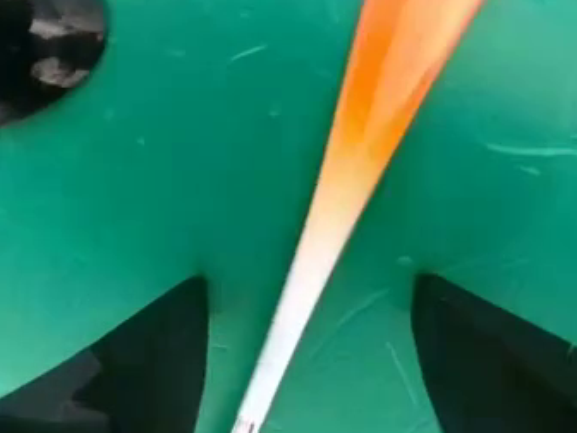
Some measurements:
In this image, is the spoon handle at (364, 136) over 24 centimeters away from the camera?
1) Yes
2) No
2) No
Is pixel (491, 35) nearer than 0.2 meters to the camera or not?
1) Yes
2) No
1) Yes
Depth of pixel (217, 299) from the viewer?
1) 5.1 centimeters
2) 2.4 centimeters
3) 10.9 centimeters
3) 10.9 centimeters
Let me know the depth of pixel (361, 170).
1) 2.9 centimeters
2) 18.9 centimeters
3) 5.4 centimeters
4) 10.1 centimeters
4) 10.1 centimeters
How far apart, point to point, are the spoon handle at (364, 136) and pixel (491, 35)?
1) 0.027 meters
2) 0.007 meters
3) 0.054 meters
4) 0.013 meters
1) 0.027 meters
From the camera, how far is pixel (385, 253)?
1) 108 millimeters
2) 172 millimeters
1) 108 millimeters
